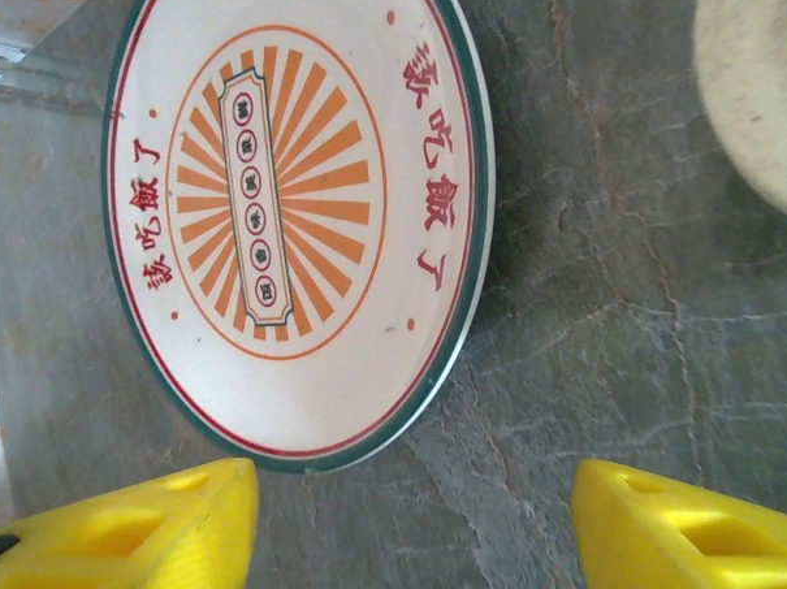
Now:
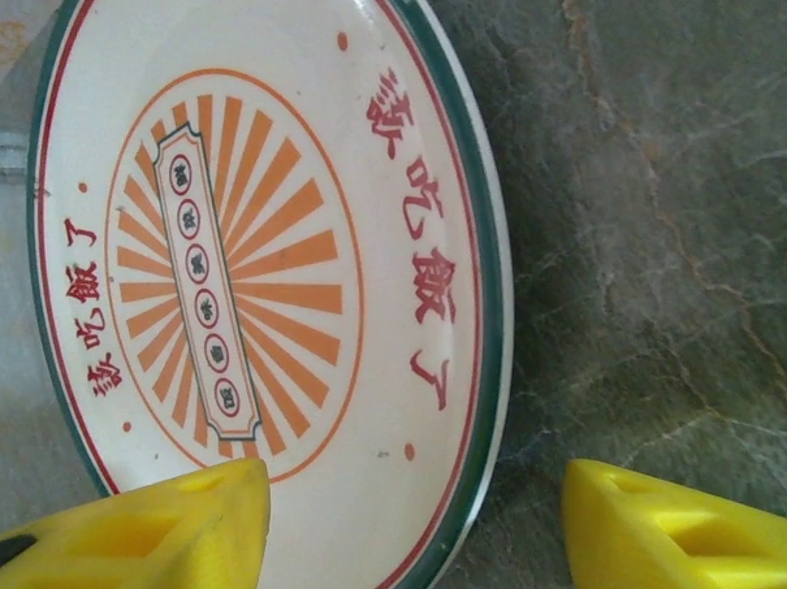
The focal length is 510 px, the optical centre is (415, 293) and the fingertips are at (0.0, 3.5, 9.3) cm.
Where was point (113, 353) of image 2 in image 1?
[167, 254]
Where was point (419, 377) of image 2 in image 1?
[423, 269]
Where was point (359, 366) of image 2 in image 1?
[378, 263]
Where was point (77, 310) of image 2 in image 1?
[138, 216]
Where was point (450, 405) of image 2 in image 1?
[444, 286]
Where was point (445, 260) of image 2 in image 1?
[451, 183]
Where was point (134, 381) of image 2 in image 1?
[183, 278]
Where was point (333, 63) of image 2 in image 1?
[381, 32]
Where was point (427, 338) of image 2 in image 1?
[432, 241]
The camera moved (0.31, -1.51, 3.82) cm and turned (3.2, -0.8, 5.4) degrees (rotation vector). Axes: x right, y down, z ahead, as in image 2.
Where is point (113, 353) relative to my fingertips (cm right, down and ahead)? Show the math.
Match in image 1: (167, 254)
Lens distortion: small
Without the rotation = (167, 254) rotated by (-3.2, 0.8, -5.4) degrees = (175, 306)
Parallax in x = 175 - 113 = 62 px
Pixels from centre = 175 - 415 = -240 px
Depth = (focal length * move right - pixels from centre * move ahead) / parallax = (510 * 0.31 - (-240) * 3.82) / 62 = (158.1 - (-916.8)) / 62 = 1074.9 / 62 = 17.3 cm
Right of the camera = (x - centre x) * depth / focal length = (113 - 415) * 17.3 / 510 = -10.2 cm
Down from the camera = (y - centre y) * depth / focal length = (353 - 293) * 17.3 / 510 = 2.0 cm
Offset = (right, down, depth) - fingertips = (-10.2, 2.0, 17.3) - (0.0, 3.5, 9.3) = (-10.2, -1.5, 8.0) cm
Is that point where the fingertips would close? no
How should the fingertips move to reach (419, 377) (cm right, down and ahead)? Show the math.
Match in image 1: (423, 269)
Lens distortion: small
Without the rotation = (423, 269) rotated by (-3.2, 0.8, -5.4) degrees = (429, 296)
Parallax in y = 296 - 377 = -81 px
Pixels from centre = 296 - 293 = 3 px
Depth = (focal length * move down - pixels from centre * move ahead) / parallax = (510 * (-1.51) - 3 * 3.82) / (-81) = (-770.1 - 11.46) / (-81) = -781.56 / (-81) = 9.6 cm
Right of the camera = (x - centre x) * depth / focal length = (419 - 415) * 9.6 / 510 = 0.1 cm
Down from the camera = (y - centre y) * depth / focal length = (377 - 293) * 9.6 / 510 = 1.6 cm
Offset = (right, down, depth) - fingertips = (0.1, 1.6, 9.6) - (0.0, 3.5, 9.3) = (0.1, -1.9, 0.3) cm
Is that point where the fingertips would close? maybe
